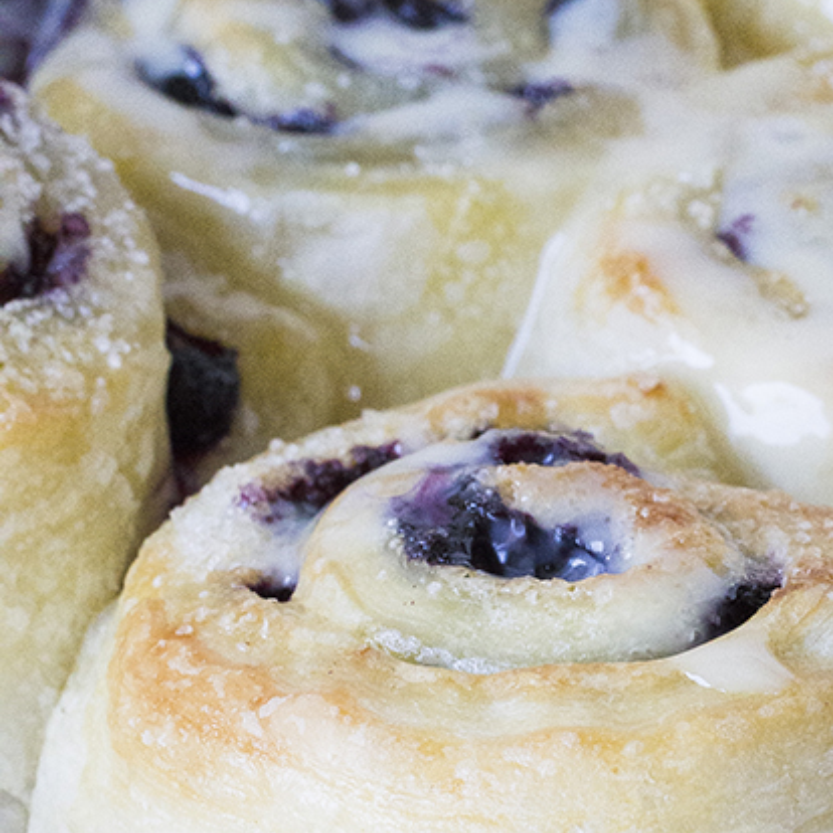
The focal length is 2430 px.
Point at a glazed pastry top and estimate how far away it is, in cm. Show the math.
Position in the image: (403, 15)
Edge pixels: (107, 21), (699, 15)
Span in pixels = √((699 - 107)² + (21 - 15)²) = 592 px
Real span ≈ 6.1 cm
Depth = focal length · real span / span in pixels = 2430 · 6.1 / 592 = 25.0 cm
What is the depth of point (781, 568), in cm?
18.7
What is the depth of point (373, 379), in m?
0.238
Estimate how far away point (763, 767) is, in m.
0.172
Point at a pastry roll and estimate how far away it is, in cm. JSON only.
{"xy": [558, 799], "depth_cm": 17.1}
